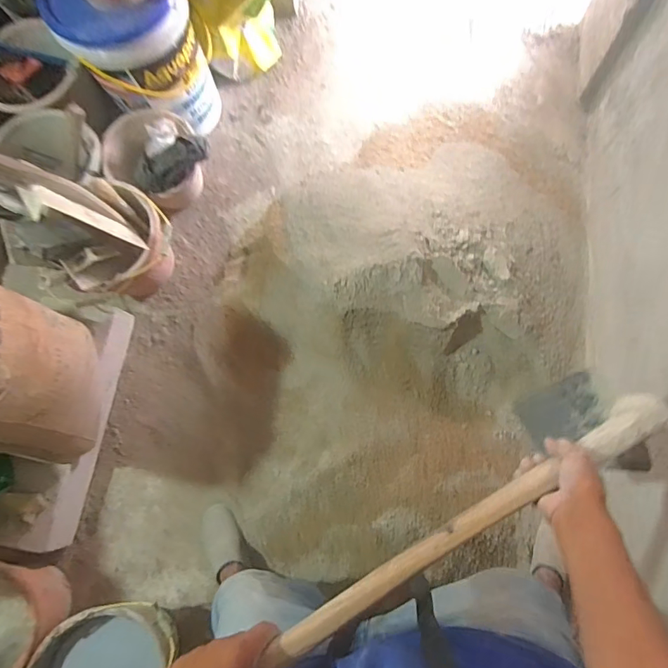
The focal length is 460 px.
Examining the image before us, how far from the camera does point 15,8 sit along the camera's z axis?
4.677ft

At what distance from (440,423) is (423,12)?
133.2 cm

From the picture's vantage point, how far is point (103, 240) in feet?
3.648

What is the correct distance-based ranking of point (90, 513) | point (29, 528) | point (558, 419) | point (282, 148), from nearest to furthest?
point (558, 419) → point (29, 528) → point (90, 513) → point (282, 148)

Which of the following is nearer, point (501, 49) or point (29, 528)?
point (29, 528)

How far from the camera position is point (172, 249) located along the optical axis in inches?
55.02

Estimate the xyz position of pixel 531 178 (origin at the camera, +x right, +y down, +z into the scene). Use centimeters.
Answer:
(59.3, -46.2, 132.2)

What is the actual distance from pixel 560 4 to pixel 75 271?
1607 mm

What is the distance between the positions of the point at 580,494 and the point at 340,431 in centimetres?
66.3

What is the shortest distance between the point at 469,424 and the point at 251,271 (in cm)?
73.4

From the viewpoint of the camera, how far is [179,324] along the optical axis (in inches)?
52.37

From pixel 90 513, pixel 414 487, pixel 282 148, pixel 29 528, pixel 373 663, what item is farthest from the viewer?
pixel 282 148

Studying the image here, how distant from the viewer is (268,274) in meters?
1.320

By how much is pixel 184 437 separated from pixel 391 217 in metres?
0.803

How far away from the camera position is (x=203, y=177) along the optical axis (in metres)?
1.421

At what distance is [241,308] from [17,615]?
824 mm

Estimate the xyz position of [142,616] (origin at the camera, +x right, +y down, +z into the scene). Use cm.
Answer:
(-39.5, 59.7, 99.2)

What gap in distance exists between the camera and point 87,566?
119.1 centimetres

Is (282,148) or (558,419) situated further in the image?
(282,148)

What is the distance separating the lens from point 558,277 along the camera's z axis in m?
1.217

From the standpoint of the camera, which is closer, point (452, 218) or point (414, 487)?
point (414, 487)

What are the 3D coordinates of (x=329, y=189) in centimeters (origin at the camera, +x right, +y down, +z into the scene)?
(-0.5, -41.3, 134.6)

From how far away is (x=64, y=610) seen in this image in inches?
44.67
